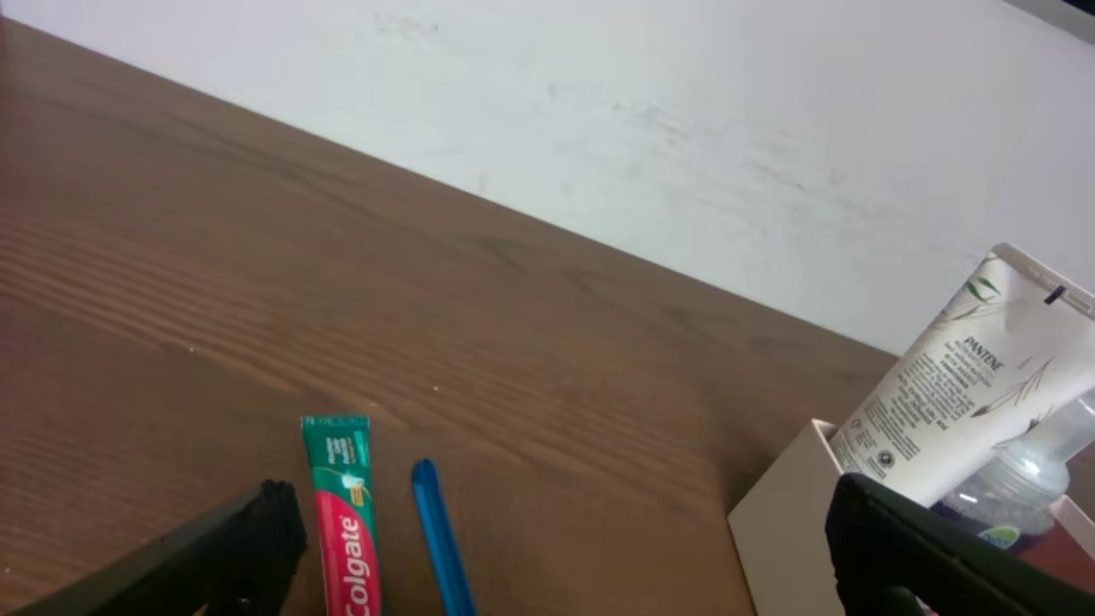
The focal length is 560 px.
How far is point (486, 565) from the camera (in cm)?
26.5
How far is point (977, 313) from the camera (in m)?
0.24
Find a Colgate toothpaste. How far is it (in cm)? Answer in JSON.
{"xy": [336, 435], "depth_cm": 27.1}
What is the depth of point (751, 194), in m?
0.58
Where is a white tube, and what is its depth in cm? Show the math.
Pixel: (998, 365)
Edges: (917, 340), (1025, 432)
Span in pixels = sqrt((1025 - 917)**2 + (432 - 340)**2) = 142 px
Actual span ~ 5.8 cm
Depth = focal length * actual span / span in pixels = 560 * 5.8 / 142 = 22.9 cm
